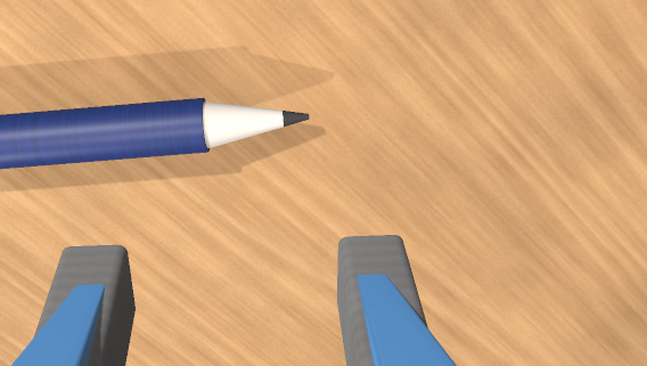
- distance from camera to the surface at (332, 132)?
- ~26.5 cm
- What's the straight distance from the surface at (32, 62) over to the surface at (84, 76)?
- ~1.7 cm
- Measure how far the marker at (104, 133) and the surface at (571, 270) are from each other.
- ~17.5 cm
- How far is the marker at (104, 133) from me, looking through this camera?
- ~24.2 cm
- Give the depth of the surface at (482, 48) relative to the camera.
- ~25.2 cm
- how far is the surface at (502, 5) from the surface at (581, 127) in real life
- ~5.2 cm
- quick q: the surface at (571, 270) farther from cam than the surface at (502, 5)? Yes or no?
- yes
- Tell me the distance from the viewpoint to the surface at (84, 76).
- ~25.0 cm
